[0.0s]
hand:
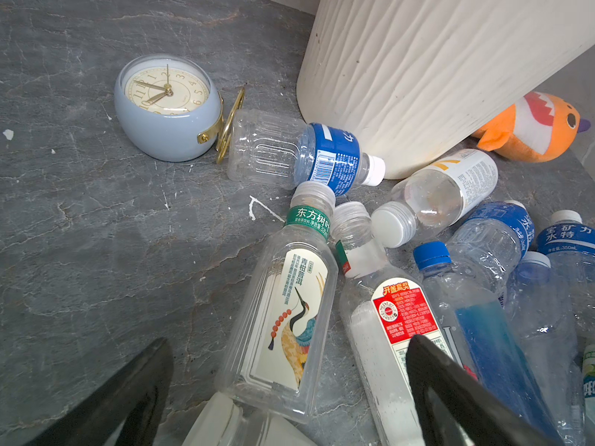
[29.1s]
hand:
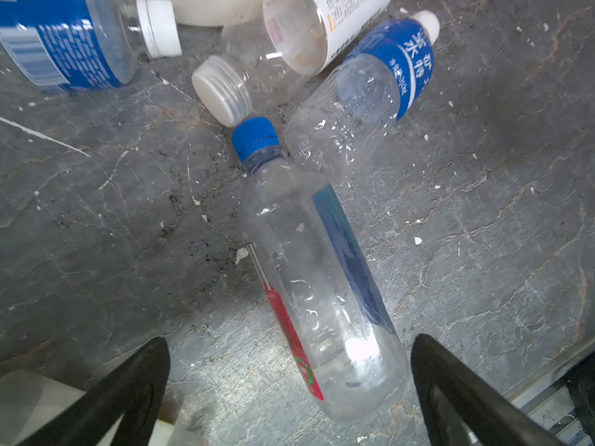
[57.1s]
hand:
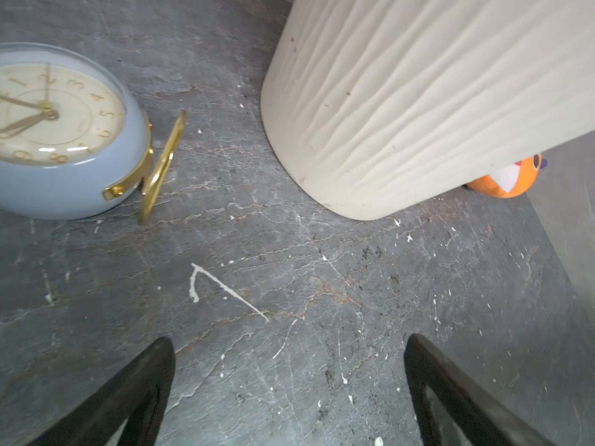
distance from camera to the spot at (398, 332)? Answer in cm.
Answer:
Somewhere near 25.5cm.
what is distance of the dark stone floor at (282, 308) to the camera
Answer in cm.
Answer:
Somewhere near 20.2cm.
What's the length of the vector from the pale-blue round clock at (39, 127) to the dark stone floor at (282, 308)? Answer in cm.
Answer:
It comes to 18.0cm.
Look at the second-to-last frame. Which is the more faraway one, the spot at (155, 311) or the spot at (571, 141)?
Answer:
Probably the spot at (571, 141).
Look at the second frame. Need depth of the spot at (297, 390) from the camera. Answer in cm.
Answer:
Looks like 19.6cm.
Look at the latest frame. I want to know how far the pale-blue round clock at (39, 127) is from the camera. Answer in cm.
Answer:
That's 11.9cm.
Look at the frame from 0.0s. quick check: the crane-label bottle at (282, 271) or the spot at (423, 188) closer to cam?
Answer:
Should be the crane-label bottle at (282, 271).
